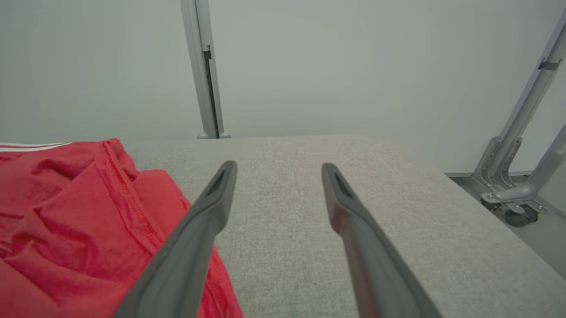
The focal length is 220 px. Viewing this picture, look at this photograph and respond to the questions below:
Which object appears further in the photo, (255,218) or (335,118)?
(335,118)

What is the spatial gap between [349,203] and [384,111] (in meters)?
0.700

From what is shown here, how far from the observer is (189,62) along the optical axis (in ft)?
1.929

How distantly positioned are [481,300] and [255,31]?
640mm

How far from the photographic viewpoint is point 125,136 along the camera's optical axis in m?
0.675

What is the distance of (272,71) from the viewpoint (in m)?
0.614

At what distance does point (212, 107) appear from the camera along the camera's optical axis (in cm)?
66.6

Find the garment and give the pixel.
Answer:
(66, 199)

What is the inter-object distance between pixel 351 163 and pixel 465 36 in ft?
1.930

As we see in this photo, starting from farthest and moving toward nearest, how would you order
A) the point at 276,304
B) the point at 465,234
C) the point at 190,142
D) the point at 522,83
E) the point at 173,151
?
the point at 522,83 > the point at 190,142 > the point at 173,151 > the point at 465,234 > the point at 276,304

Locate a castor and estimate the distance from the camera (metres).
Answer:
[517,218], 0.628 metres

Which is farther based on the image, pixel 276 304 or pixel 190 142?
pixel 190 142

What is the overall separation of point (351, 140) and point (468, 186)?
26.96 inches

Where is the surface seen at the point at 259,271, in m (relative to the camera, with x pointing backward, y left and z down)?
(-0.182, 0.019, 0.098)

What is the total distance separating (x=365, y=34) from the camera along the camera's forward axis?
576 millimetres

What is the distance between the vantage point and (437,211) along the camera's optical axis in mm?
254

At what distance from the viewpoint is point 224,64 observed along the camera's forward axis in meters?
0.598

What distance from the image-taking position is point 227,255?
19.3cm

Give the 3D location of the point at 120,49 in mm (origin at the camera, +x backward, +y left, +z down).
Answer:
(-554, 425, -283)
